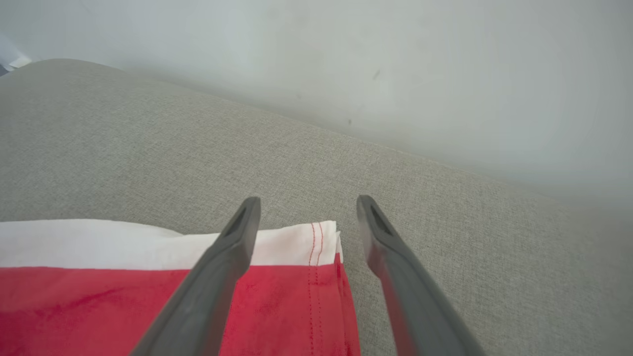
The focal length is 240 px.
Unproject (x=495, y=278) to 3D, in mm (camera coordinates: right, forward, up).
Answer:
(124, 164, -56)

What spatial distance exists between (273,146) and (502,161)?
31.3 centimetres

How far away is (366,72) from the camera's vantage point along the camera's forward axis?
316 mm

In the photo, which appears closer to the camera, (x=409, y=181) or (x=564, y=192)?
(x=409, y=181)

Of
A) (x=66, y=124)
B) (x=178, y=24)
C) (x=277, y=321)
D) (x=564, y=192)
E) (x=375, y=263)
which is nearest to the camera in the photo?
(x=375, y=263)

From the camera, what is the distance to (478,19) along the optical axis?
0.744ft

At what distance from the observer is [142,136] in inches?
10.03

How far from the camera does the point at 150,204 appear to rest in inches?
7.90

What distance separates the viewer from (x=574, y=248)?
0.579 feet

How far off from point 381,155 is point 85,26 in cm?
66.9

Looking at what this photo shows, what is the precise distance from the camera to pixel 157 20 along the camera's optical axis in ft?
1.27

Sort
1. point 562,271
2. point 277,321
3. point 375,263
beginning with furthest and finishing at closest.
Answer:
point 562,271 → point 277,321 → point 375,263

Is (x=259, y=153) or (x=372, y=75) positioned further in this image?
(x=372, y=75)

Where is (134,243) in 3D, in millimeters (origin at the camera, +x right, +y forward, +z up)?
(-127, 166, -32)

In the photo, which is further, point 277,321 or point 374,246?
point 277,321

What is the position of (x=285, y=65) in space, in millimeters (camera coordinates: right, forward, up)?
(-47, 358, 195)

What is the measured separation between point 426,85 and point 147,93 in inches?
14.09

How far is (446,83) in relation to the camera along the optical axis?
0.28 m

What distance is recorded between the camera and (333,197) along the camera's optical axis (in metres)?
0.20

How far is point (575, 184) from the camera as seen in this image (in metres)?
0.31

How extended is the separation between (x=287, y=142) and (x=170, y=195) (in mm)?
118

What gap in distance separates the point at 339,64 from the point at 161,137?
0.24 metres

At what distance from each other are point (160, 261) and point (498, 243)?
0.24 meters
